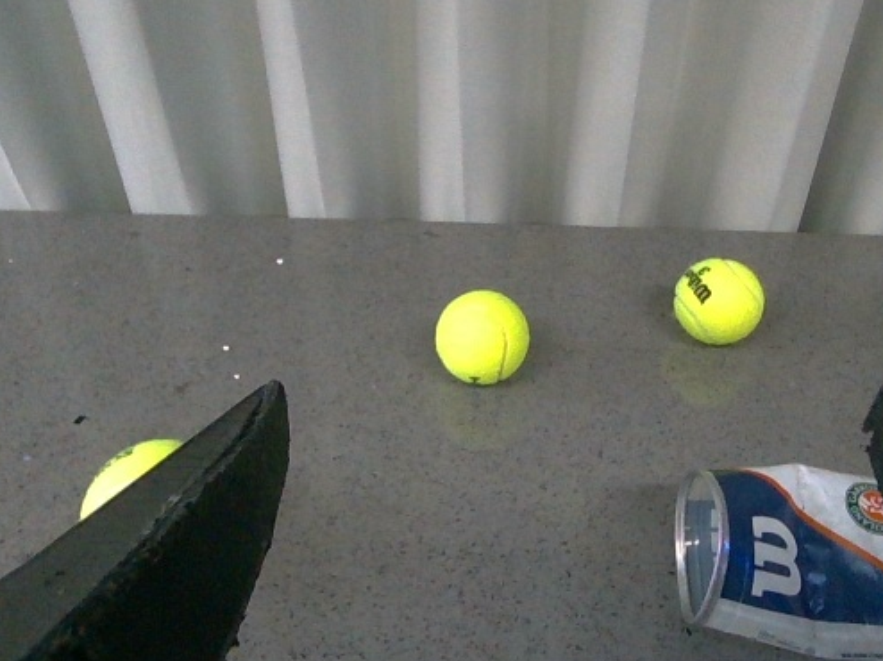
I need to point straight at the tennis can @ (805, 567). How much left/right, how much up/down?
Right 5.1 inches and down 8.6 inches
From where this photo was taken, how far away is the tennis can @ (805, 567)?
About 13.0 inches
